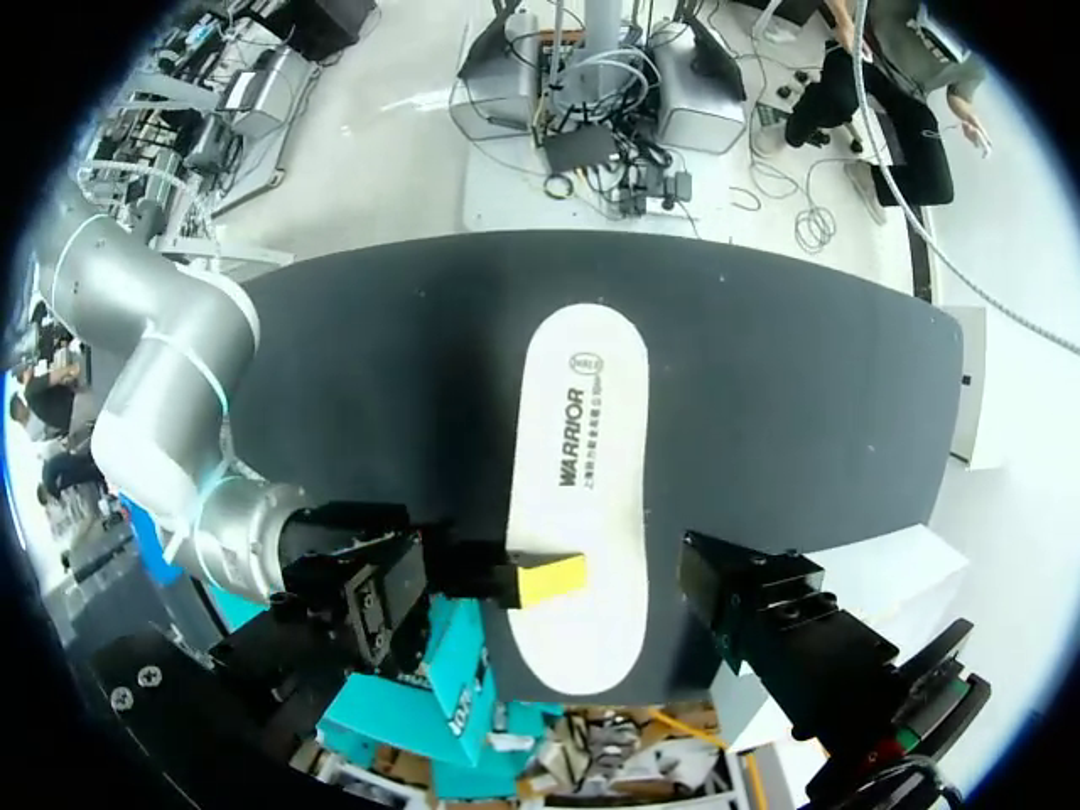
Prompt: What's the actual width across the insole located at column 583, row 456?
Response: about 0.071 m

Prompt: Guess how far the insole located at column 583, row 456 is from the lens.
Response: about 0.184 m

